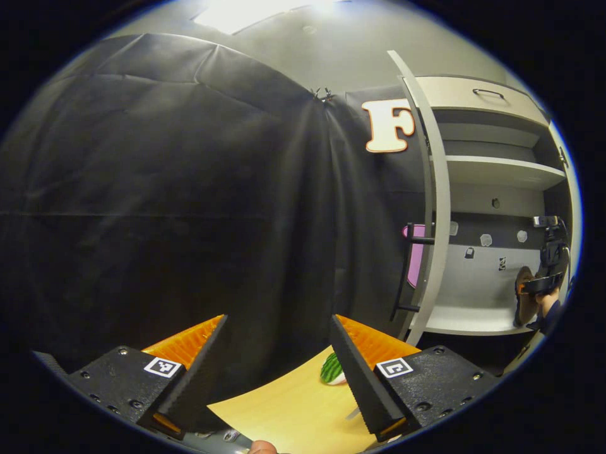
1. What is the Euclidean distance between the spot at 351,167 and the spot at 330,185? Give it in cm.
14.8
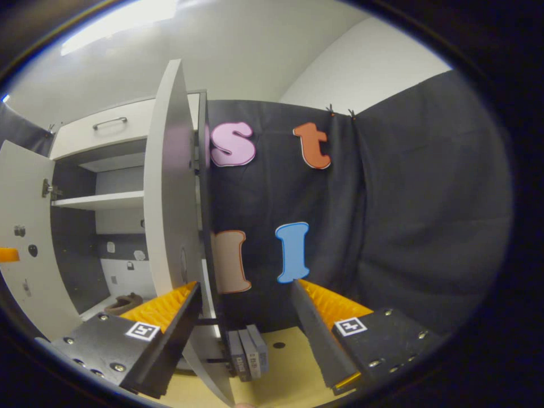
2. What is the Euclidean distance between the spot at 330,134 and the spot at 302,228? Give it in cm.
51.9
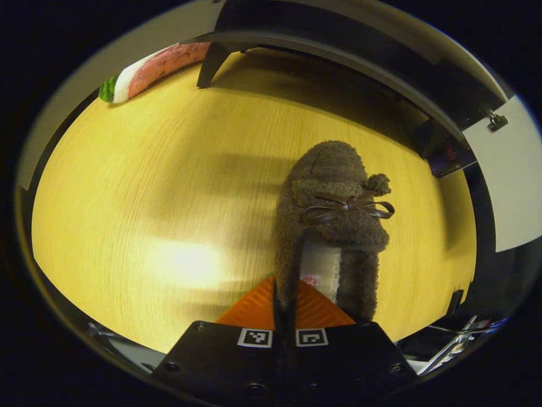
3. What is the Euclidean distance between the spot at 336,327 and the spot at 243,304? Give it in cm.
5.9
